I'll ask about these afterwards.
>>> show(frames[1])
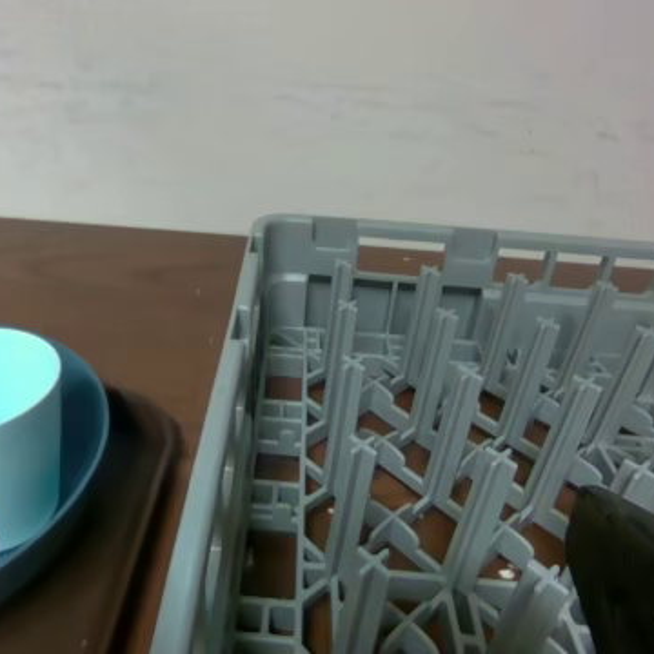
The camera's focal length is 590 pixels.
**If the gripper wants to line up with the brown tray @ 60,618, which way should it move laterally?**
left

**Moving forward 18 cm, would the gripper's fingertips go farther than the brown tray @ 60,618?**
Yes

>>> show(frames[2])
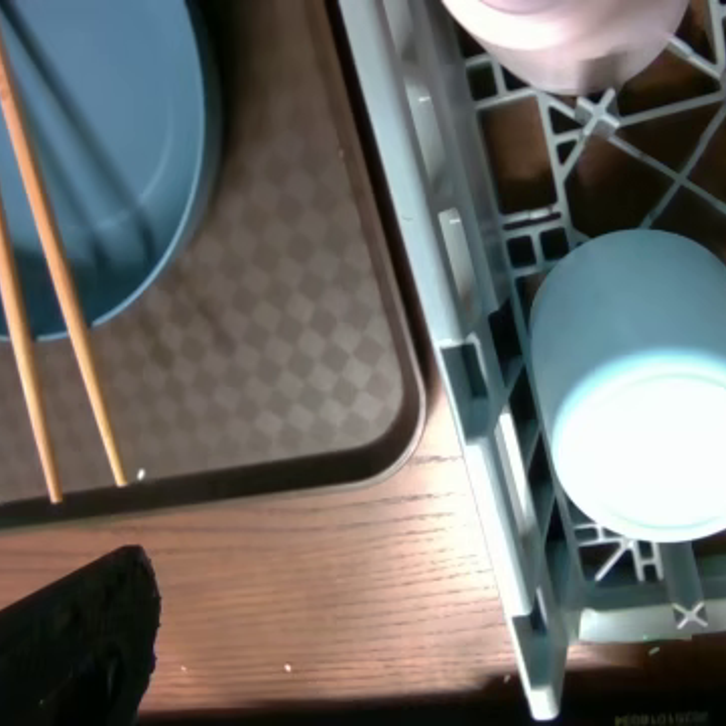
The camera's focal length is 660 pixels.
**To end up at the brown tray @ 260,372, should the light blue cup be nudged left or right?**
left

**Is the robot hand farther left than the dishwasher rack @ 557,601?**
Yes

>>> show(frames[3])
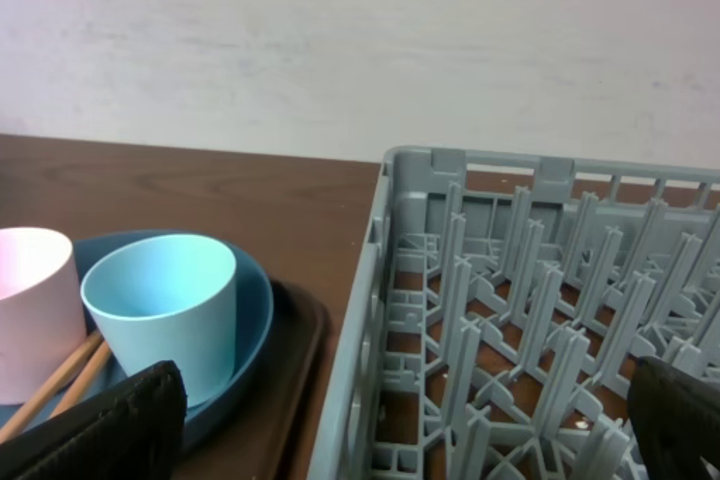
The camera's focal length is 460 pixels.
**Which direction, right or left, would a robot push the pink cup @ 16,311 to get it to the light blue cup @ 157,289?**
right

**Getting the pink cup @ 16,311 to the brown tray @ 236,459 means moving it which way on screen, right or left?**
right

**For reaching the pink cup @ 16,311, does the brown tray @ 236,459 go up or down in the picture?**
up

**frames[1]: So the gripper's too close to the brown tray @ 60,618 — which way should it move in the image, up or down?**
up

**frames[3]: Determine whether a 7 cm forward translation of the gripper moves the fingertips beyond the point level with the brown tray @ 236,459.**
No

